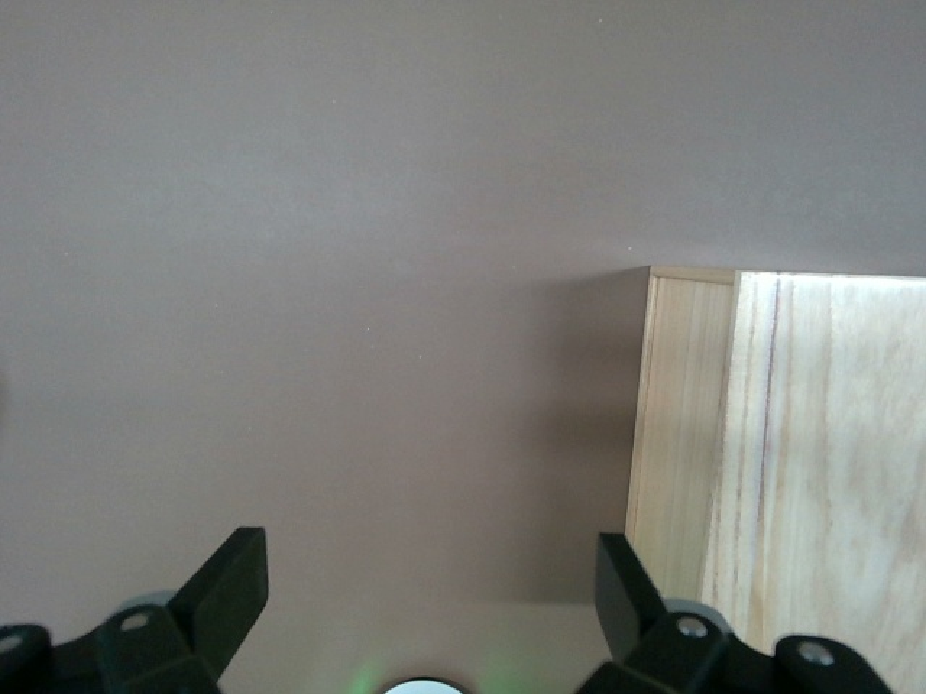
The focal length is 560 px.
Relative to my fingertips, how far to the side is the box @ (789, 464) (inches)? No need to be exact. Reply in plain English.

The side offset from the fingertips to the box @ (789, 464) works out to 10 inches right.

Tell me how much farther the gripper must advance to line up with the box @ (789, 464). Use inches. No need to be exact. Reply in plain English.

Along the tool axis, the box @ (789, 464) sits beyond the tool tip by 10 inches.

